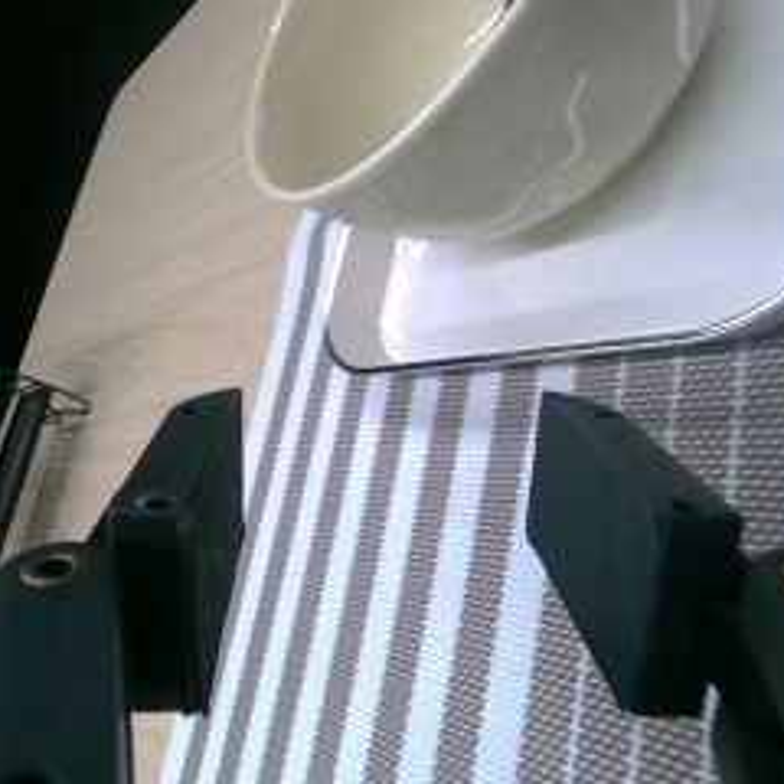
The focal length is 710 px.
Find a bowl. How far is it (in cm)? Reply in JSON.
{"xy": [452, 112], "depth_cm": 12.7}
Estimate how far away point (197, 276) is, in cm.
39.1
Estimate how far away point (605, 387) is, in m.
0.16
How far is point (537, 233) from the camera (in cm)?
19.0
